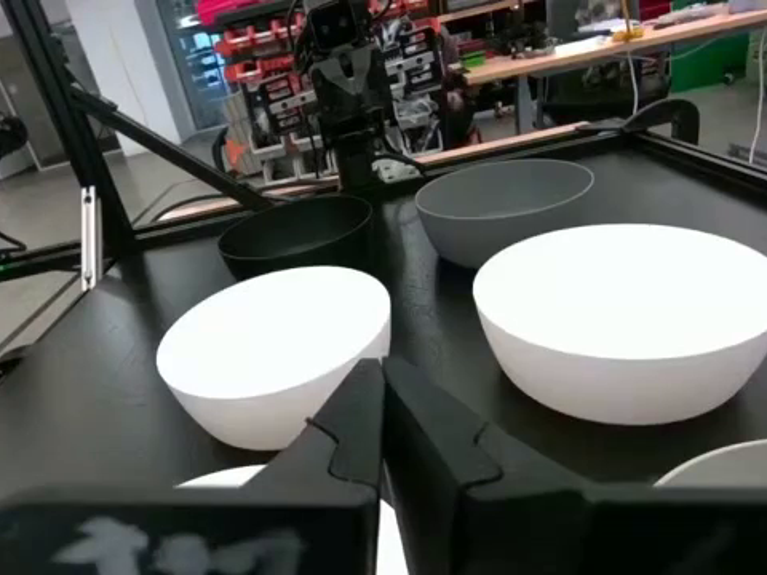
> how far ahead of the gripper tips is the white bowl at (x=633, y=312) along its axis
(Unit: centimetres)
roughly 21.9 cm
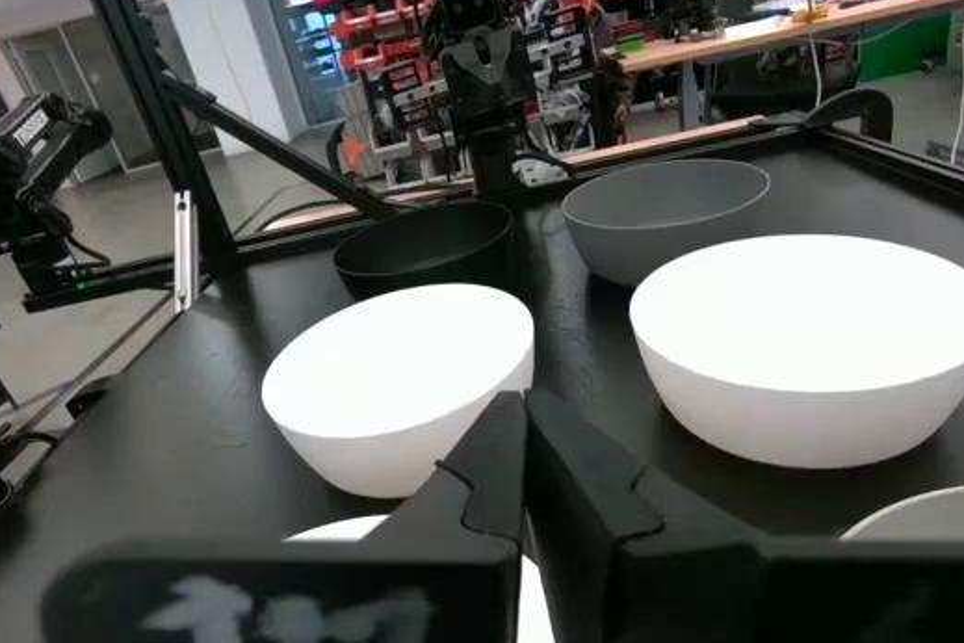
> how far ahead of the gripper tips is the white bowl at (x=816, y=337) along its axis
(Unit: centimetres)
roughly 21.9 cm
